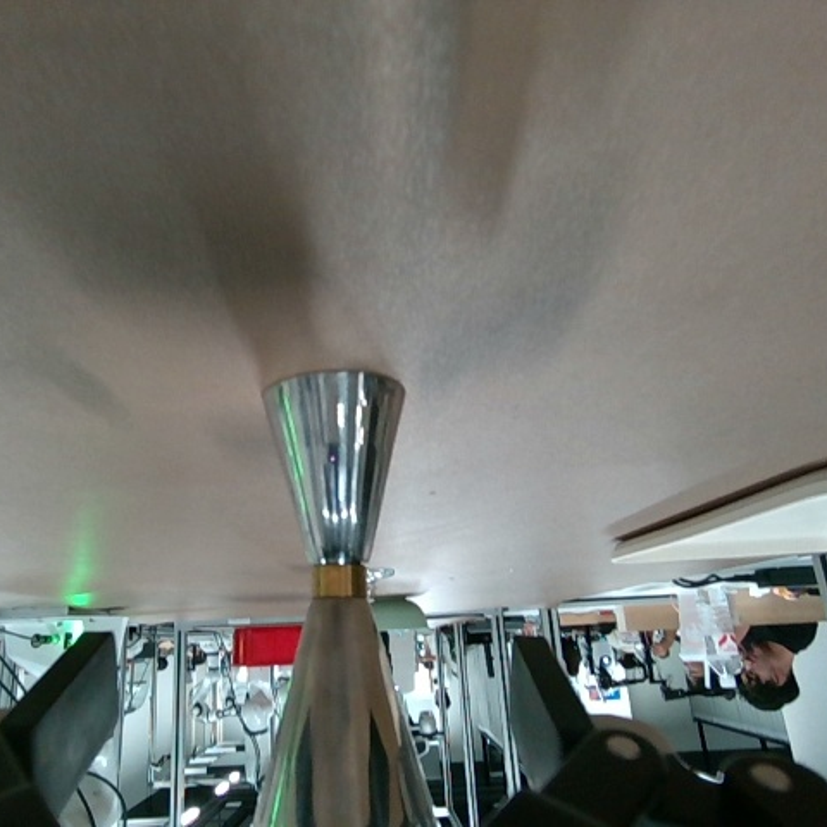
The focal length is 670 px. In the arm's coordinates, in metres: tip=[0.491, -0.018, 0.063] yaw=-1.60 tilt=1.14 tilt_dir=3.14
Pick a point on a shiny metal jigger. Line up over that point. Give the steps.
Shiny metal jigger: at (336, 500)
Spot straight below the gripper: (310, 610)
Gap right in the picture ~ 0.008 m
Gap up in the picture ~ 0.004 m
Picture right, in the arm's axes = (cos(yaw), sin(yaw)) = (cos(-1.60), sin(-1.60)) = (-0.029, -1.000)
Picture up, in the arm's axes = (-sin(yaw), cos(yaw)) = (1.000, -0.029)
Move = gap right * picture right + gap up * picture up = 0.008 * (-0.029, -1.000) + 0.004 * (1.000, -0.029) = (0.004, -0.008) m
Target = tip + move = (0.491, -0.018) + (0.004, -0.008) = (0.495, -0.026) m
Length of the move = sqrt(0.004**2 + (-0.008)**2) = 0.009 m
Already lined up (within 0.02 m)? 0.009 < 0.02, so yes
